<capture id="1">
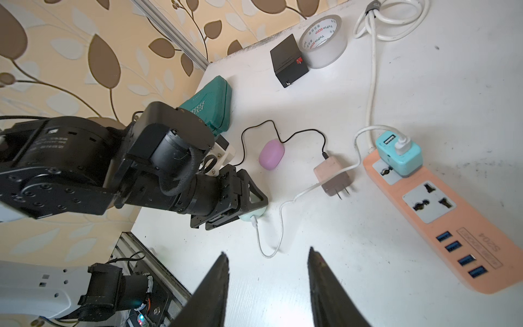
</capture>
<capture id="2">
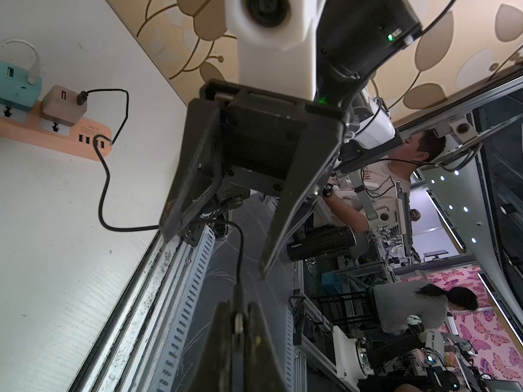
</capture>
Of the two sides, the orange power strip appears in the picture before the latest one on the right.
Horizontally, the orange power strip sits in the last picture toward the left.
